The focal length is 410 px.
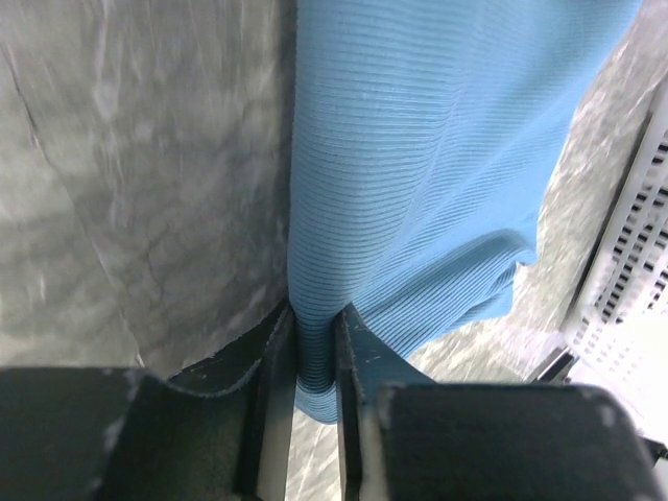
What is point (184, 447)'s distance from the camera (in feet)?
0.147

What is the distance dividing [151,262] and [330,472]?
0.185m

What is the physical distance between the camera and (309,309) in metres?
0.128

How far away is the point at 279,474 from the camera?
0.319ft

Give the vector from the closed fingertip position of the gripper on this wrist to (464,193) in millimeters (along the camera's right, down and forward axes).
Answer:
(63, -43, 26)

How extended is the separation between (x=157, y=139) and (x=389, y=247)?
8.1cm

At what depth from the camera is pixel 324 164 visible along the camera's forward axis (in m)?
0.112

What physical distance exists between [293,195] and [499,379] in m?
0.334

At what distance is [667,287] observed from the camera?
338mm

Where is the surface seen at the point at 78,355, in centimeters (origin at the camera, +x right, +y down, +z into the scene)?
(-6.8, 2.8, 10.9)

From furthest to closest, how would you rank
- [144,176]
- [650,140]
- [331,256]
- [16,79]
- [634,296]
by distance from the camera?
[634,296]
[650,140]
[331,256]
[144,176]
[16,79]

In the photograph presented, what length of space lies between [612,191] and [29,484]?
1.390 feet

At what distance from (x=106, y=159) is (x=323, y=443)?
0.590ft

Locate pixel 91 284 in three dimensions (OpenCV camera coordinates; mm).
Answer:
(-61, 8, 103)

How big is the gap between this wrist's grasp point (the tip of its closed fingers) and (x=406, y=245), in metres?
0.043

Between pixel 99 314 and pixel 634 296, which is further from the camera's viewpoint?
pixel 634 296

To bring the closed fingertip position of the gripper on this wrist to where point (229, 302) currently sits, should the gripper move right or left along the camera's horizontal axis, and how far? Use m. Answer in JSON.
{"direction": "left", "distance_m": 0.028}

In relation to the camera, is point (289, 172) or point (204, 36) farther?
point (289, 172)

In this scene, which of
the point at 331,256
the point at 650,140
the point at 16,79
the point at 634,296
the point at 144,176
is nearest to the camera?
the point at 16,79

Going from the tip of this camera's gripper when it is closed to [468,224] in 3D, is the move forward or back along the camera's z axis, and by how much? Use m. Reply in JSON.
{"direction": "forward", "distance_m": 0.042}

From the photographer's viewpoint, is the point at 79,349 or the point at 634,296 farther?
the point at 634,296

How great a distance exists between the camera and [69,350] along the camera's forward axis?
4.19 inches

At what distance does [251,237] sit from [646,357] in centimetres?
40.5

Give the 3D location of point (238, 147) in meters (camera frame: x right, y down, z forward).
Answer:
(-0.026, -0.029, 0.113)

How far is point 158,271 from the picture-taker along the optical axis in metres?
0.113

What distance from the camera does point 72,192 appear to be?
3.60 inches

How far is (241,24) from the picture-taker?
9.9 centimetres
